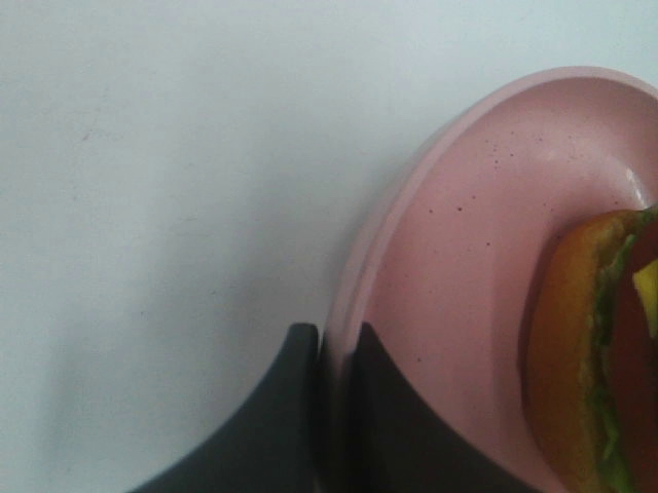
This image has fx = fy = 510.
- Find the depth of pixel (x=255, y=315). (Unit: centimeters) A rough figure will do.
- about 20 centimeters
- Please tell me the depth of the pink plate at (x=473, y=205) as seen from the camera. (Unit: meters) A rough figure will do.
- about 0.15 meters
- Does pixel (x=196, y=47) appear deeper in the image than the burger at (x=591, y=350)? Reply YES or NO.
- YES
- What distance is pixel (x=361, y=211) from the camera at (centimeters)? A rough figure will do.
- about 23 centimeters
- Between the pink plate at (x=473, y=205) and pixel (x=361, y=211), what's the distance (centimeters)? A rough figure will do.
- about 8 centimeters
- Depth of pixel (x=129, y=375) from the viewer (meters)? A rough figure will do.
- about 0.18 meters
